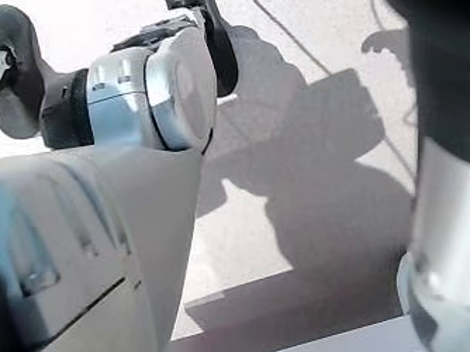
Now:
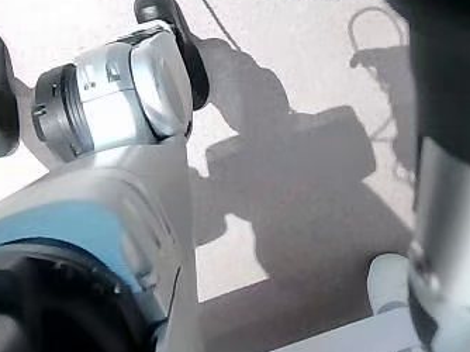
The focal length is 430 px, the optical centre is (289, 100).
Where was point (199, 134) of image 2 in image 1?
[225, 122]
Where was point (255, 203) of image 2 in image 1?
[282, 194]
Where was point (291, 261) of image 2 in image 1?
[318, 253]
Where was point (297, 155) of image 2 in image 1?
[326, 145]
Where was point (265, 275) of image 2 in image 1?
[288, 266]
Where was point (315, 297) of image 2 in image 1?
[340, 291]
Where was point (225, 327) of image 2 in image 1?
[248, 316]
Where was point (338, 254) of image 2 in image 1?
[365, 248]
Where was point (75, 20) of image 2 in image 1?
out of view
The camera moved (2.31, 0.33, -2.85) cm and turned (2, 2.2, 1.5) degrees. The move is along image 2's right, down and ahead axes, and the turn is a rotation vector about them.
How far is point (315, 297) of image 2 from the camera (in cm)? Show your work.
Same point in image 1: (340, 291)
Lens distortion: small
Without the rotation = (340, 291) rotated by (-2, -2.2, -1.5) degrees = (329, 307)
Parallax in x = 329 - 315 = 14 px
Pixels from centre = 329 - 289 = 40 px
Depth = (focal length × move right - pixels from centre × move ahead) / parallax = (430 × 2.31 - 40 × (-2.85)) / 14 = (993.3 - (-114)) / 14 = 1107.3 / 14 = 79.1 cm
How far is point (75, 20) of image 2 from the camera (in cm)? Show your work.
Same point in image 1: out of view, so can't triangulate
Estimated depth ≈ 65.1 cm
